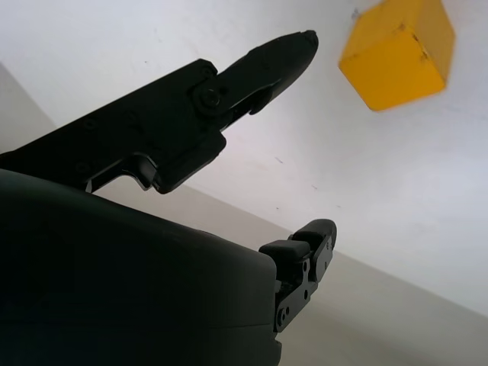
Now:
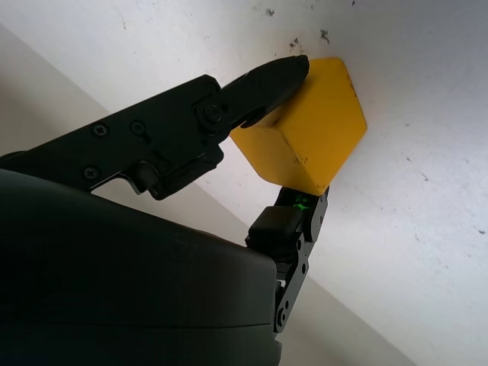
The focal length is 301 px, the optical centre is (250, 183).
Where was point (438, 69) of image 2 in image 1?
out of view
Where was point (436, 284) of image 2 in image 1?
out of view
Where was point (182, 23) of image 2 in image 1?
[257, 21]
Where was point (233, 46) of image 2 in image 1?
[307, 16]
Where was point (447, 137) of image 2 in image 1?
out of view
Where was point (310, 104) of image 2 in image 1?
out of view
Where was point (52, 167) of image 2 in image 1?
on the gripper
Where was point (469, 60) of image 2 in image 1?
out of view
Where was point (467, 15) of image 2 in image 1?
out of view
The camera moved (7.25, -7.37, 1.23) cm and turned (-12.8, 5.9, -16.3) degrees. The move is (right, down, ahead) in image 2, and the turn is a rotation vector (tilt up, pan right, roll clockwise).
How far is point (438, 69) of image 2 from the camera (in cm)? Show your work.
Same point in image 1: out of view, so can't triangulate
Estimated depth ≈ 11.3 cm
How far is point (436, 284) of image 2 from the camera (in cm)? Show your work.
Same point in image 1: out of view, so can't triangulate
Estimated depth ≈ 26.9 cm
